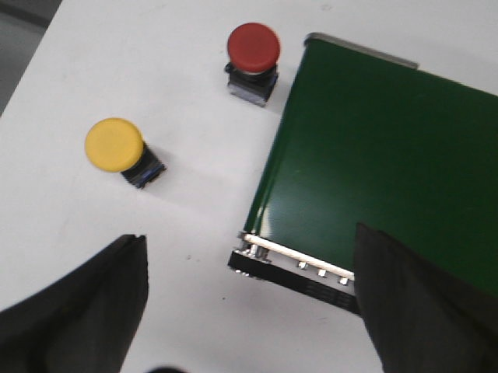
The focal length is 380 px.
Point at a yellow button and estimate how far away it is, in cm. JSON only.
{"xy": [114, 141], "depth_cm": 25.6}
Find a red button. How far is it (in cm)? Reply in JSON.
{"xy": [253, 47], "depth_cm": 27.0}
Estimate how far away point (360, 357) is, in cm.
30.2
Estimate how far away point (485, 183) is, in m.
0.258
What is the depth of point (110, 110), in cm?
34.1
